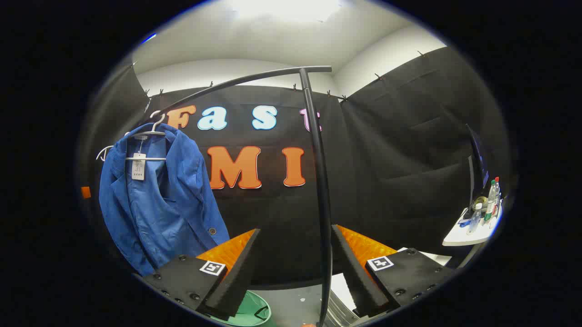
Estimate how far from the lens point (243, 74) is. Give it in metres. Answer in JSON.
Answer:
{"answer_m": 1.74}
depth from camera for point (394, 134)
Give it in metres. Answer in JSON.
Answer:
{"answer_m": 0.93}
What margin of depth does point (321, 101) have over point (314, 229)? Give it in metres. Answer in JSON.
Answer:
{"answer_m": 0.35}
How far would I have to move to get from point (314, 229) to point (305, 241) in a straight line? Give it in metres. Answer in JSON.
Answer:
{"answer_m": 0.12}
